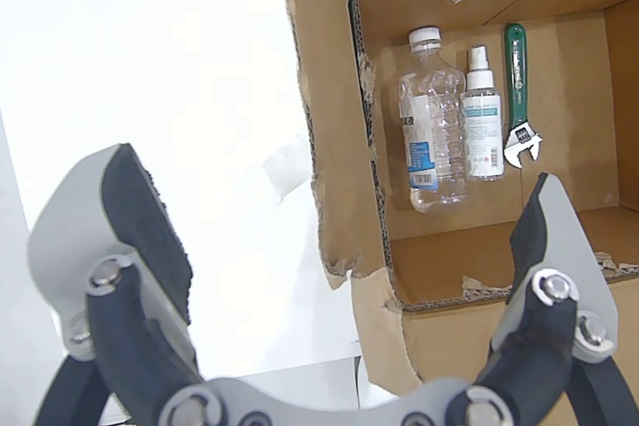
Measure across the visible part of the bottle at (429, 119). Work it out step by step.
Physical size ≈ 6.2 cm
Endpoints: (401, 120), (462, 119)
Apparent size = √((462 − 401)² + (120 − 119)²) = 61 px
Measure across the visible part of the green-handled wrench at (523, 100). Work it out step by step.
Physical size ≈ 13.5 cm
Endpoints: (523, 27), (523, 150)
Apparent size = 150 − 27 = 123 px
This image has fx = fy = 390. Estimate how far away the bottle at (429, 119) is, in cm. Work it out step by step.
Distance from the camera = focal length × physical size ÷ apparent size = 390 × 6.2 ÷ 61 = 39.6 cm
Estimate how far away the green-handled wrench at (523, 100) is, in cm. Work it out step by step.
Distance from the camera = focal length × physical size ÷ apparent size = 390 × 13.5 ÷ 123 = 42.8 cm
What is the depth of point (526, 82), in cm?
42.7
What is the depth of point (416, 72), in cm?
39.9
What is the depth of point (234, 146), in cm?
43.0
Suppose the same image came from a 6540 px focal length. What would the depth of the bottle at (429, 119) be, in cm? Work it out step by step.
Distance from the camera = focal length × physical size ÷ apparent size = 6540 × 6.2 ÷ 61 = 664.7 cm
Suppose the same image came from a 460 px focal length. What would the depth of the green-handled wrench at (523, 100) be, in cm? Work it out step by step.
Distance from the camera = focal length × physical size ÷ apparent size = 460 × 13.5 ÷ 123 = 50.5 cm
